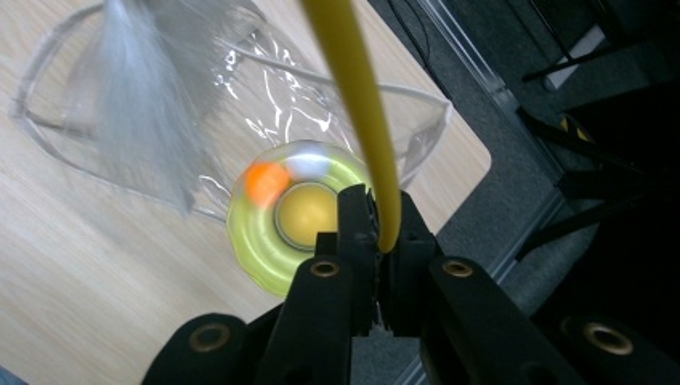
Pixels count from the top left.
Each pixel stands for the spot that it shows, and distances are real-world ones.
- distance between the spot at column 416, row 249 and the spot at column 552, row 222: 61 inches.
- farther object (the spot at column 204, row 109 | the spot at column 647, row 63): The spot at column 647, row 63.
- the spot at column 271, row 68 distance from viewpoint: 17 inches.
- viewer distance to the spot at column 552, row 222: 55 inches.
